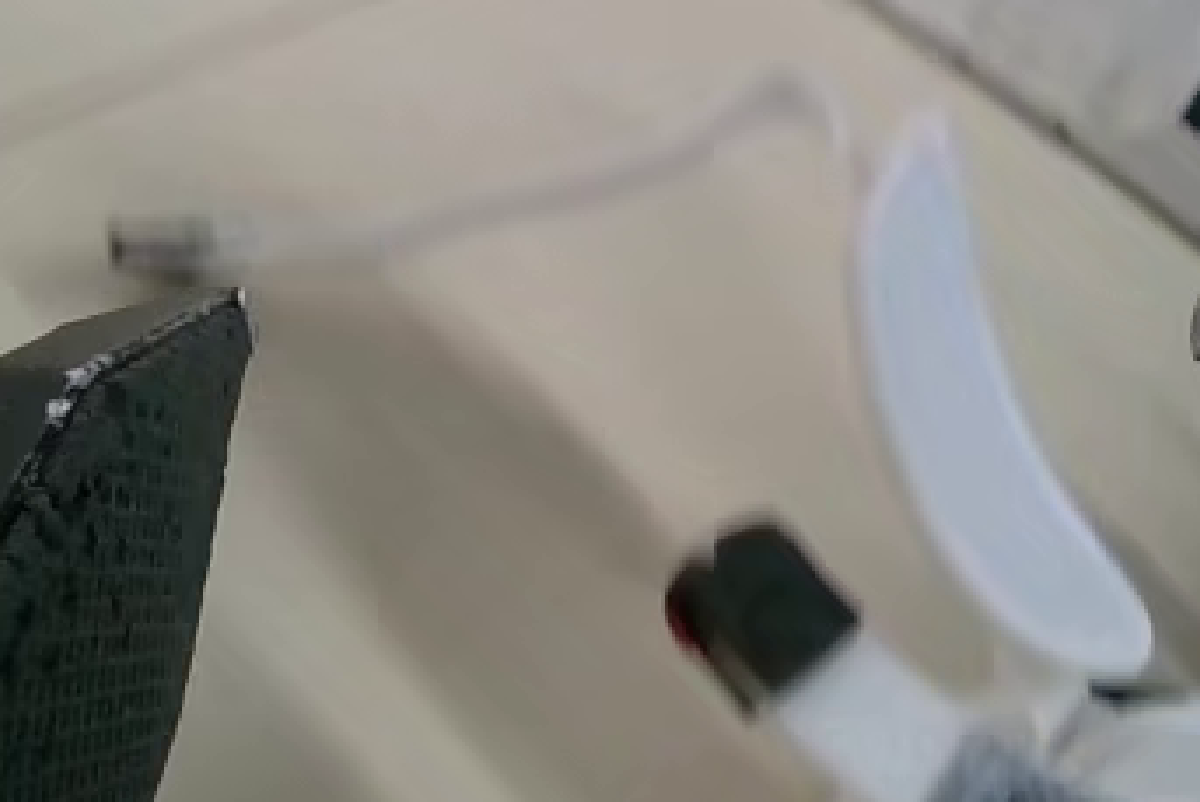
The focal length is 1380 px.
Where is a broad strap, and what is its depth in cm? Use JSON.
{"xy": [991, 393], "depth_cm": 19.0}
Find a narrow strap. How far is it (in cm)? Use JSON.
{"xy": [869, 712], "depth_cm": 14.4}
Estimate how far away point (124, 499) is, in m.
0.077
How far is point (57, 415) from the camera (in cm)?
7.2
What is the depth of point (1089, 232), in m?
0.361
